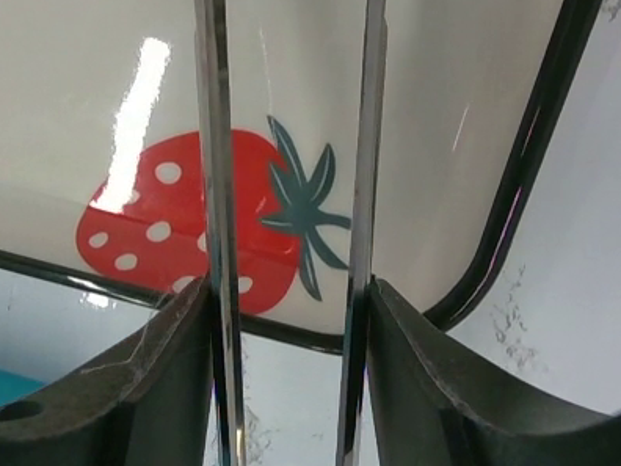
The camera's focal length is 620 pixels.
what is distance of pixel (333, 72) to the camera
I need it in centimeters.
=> Approximately 18cm.
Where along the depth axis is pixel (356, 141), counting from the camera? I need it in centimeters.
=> It's 18cm away.
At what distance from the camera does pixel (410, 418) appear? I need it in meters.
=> About 0.09m from the camera.
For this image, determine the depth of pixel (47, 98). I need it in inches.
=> Depth: 7in.
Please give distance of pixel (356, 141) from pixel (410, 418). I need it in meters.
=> It's about 0.11m.
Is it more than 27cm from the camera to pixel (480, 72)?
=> No.
